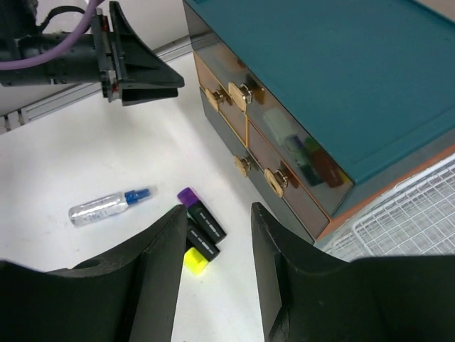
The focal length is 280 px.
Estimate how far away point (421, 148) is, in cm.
23.3
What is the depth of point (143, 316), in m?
0.072
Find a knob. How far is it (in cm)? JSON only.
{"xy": [277, 179], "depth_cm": 33.8}
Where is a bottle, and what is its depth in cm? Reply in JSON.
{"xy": [111, 204], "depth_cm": 45.4}
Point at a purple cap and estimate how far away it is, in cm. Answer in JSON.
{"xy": [187, 196], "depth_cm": 45.9}
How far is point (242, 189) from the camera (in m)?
0.476
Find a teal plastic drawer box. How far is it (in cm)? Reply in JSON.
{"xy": [343, 85], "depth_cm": 26.9}
